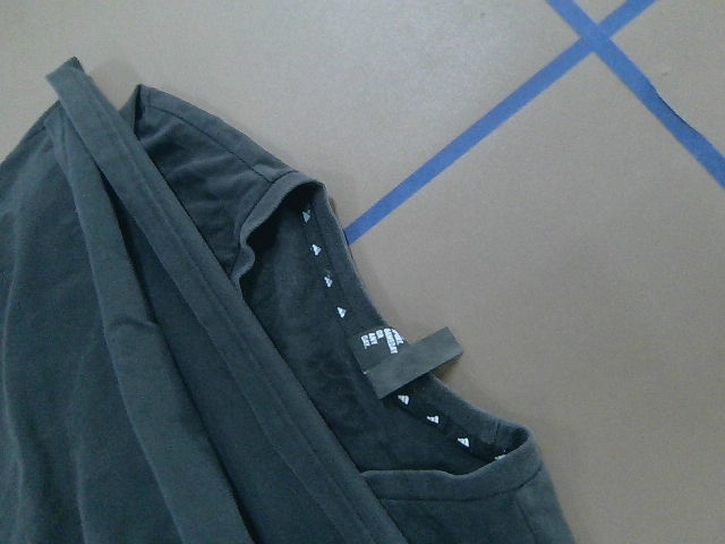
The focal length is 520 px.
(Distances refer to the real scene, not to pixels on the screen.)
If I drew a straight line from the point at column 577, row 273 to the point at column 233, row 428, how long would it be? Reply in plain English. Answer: roughly 20.6 centimetres
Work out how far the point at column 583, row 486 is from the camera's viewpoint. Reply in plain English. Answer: Looks like 25.5 centimetres.
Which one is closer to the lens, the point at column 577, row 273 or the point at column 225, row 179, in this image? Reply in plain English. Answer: The closer one is the point at column 577, row 273.
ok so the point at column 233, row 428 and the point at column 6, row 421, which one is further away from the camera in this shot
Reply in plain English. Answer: Probably the point at column 6, row 421.
